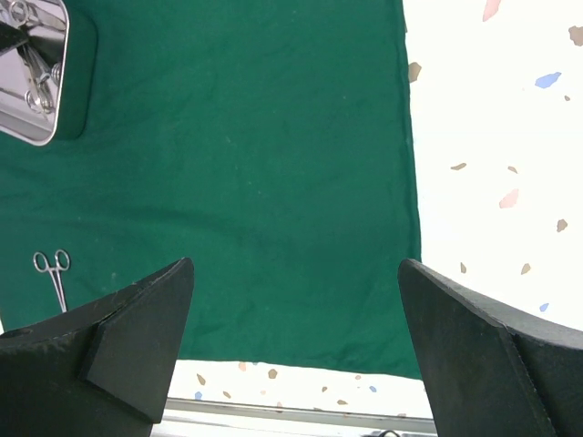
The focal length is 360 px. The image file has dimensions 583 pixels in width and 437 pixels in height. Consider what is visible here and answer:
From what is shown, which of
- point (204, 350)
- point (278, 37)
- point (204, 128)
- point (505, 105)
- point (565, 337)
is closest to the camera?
point (565, 337)

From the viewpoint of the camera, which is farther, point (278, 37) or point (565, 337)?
point (278, 37)

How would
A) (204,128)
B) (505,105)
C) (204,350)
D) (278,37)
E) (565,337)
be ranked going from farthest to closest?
(204,350) > (204,128) > (278,37) > (505,105) > (565,337)

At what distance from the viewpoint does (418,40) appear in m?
0.32

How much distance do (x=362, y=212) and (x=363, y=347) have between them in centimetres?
14.6

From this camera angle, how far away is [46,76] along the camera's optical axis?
0.43 metres

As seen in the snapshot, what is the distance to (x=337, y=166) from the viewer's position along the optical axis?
35.7 centimetres

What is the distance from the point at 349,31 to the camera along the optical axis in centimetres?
33.0

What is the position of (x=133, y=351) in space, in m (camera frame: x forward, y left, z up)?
(0.096, 0.045, -0.035)

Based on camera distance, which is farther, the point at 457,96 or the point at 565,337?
the point at 457,96

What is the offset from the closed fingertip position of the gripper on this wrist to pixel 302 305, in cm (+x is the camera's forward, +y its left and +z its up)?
(24.7, -0.6, -7.2)

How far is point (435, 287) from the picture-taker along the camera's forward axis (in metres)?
0.11

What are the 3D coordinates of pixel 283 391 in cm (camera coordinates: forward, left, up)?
(43.1, 1.8, -20.2)

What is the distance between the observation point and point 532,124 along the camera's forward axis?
30.8 centimetres

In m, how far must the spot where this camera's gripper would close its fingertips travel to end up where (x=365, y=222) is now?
0.22

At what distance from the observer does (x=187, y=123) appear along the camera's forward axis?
392 mm

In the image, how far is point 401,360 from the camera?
14.70 inches

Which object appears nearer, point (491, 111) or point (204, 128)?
point (491, 111)

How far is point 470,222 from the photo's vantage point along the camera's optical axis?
337 millimetres

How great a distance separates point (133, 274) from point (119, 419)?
0.40 metres

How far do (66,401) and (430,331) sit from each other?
0.324ft

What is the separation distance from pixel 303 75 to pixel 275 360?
316mm

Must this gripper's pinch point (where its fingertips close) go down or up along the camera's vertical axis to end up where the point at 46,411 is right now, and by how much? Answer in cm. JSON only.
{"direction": "down", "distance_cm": 1.7}

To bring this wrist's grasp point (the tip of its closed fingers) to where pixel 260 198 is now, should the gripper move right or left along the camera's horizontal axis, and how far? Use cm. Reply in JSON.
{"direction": "left", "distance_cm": 4.0}

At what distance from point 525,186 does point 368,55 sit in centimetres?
18.5

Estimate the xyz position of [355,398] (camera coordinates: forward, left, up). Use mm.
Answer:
(407, -65, -199)

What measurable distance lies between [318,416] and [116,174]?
1.242ft
